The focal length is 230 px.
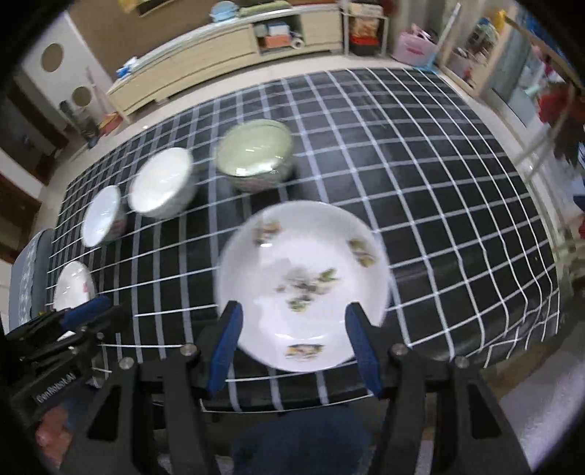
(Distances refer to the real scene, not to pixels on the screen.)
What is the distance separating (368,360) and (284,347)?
0.491ft

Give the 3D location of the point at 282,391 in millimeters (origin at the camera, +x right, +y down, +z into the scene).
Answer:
(-12, 157, 211)

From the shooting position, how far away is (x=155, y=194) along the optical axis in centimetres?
29.3

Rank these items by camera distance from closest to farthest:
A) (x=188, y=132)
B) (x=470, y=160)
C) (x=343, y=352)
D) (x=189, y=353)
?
(x=189, y=353) < (x=343, y=352) < (x=470, y=160) < (x=188, y=132)

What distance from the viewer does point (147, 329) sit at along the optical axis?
0.840ft

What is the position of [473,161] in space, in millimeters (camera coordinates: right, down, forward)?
(317, -154, 276)

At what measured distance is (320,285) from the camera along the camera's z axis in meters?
0.239

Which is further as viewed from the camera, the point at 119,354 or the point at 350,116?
the point at 350,116

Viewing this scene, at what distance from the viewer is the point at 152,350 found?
9.66 inches

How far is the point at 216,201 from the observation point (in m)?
0.305

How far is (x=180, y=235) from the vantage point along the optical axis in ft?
0.972

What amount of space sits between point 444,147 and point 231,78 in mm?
1483

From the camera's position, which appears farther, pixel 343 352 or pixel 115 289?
pixel 115 289

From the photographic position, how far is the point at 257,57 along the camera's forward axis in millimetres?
1122

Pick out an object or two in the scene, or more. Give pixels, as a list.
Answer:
- padded chair (27, 278)

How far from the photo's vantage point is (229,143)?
265mm

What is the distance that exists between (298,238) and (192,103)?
143.1 centimetres

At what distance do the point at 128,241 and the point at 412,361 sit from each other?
411mm
